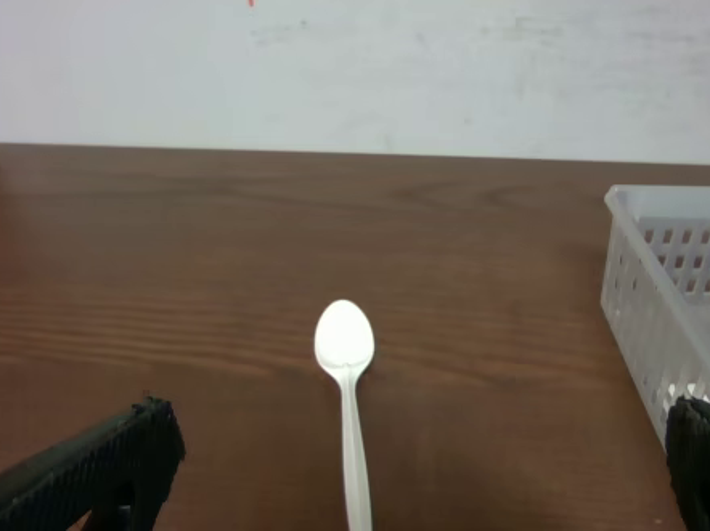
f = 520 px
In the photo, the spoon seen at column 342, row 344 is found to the left of the gripper.
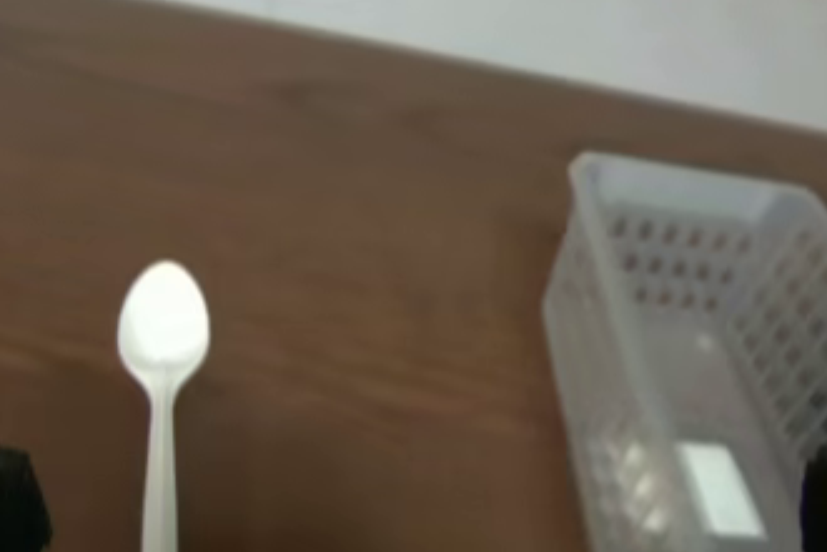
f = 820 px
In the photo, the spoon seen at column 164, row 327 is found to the left of the gripper.
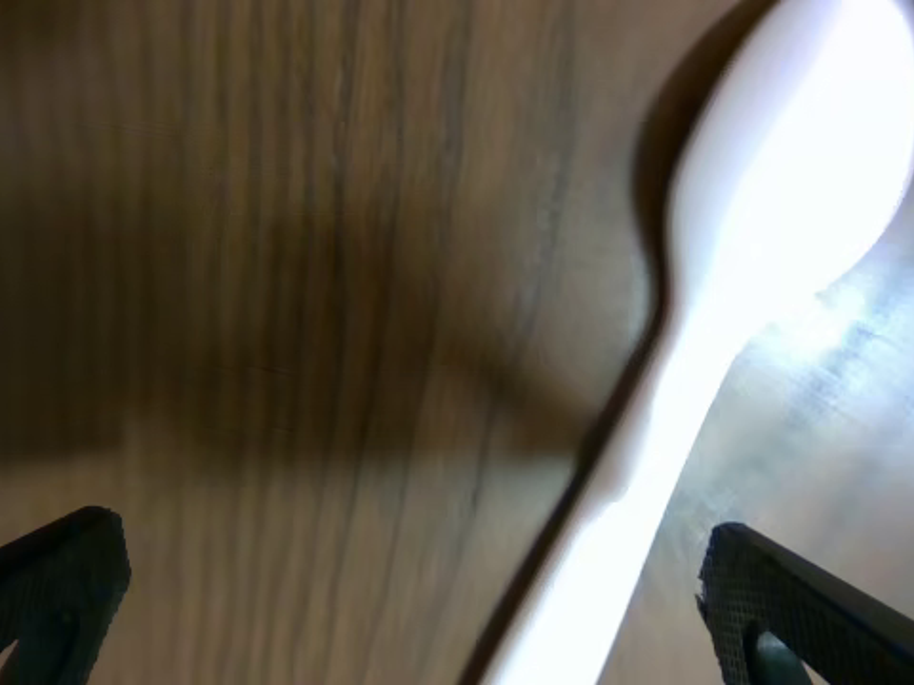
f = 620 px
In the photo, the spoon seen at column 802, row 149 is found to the right of the gripper.
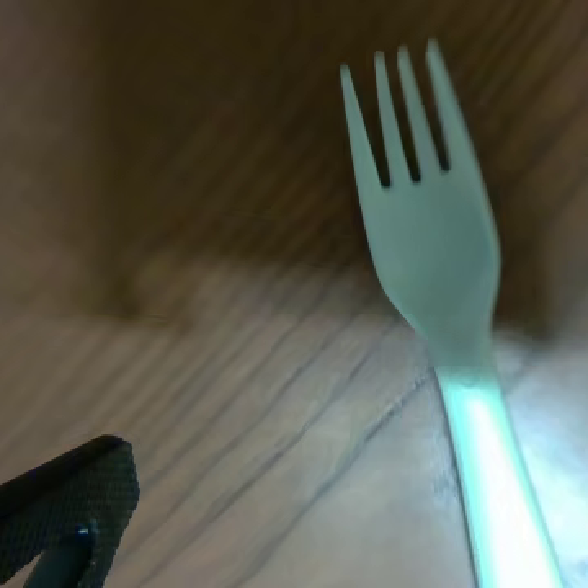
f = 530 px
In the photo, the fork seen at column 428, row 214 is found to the right of the gripper.
